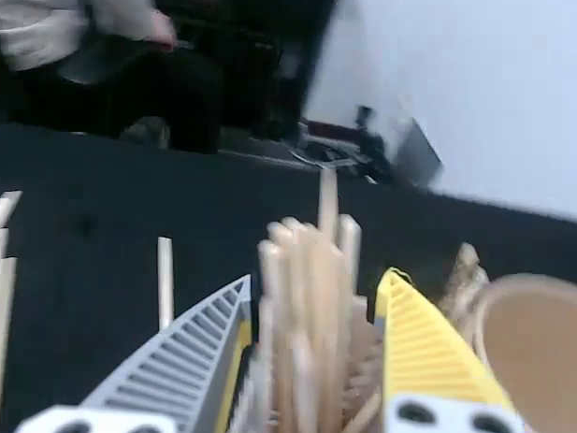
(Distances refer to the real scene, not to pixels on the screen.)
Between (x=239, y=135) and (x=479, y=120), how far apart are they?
3.127ft

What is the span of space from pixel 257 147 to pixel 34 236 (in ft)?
4.876

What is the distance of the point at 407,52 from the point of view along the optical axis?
5.638 ft

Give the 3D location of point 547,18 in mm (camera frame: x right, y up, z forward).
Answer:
(631, 483, 1035)

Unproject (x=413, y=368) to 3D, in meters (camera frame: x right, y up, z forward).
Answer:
(0.026, -0.032, 0.090)

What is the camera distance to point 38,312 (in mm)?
297

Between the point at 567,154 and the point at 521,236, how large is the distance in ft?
1.834

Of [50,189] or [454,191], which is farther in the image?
[454,191]

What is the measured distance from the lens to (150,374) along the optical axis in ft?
0.285

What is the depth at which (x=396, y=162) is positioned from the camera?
1769 mm

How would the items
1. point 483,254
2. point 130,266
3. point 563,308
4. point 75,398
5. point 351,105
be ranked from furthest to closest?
point 351,105
point 483,254
point 130,266
point 75,398
point 563,308

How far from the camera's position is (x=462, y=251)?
0.481 m

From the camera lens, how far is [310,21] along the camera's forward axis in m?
1.665

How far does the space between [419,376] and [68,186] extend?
374 millimetres

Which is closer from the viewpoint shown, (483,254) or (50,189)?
(50,189)

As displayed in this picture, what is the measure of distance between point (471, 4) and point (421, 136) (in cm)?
45.2

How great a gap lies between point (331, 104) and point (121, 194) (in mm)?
1769

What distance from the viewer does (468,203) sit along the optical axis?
1.836 ft

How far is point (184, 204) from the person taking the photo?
403 millimetres

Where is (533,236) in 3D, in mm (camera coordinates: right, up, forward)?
(312, -25, 549)

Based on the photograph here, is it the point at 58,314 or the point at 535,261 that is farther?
the point at 535,261

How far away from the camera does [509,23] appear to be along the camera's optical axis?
1.168m

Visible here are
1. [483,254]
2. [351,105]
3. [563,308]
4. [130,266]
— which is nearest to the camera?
[563,308]
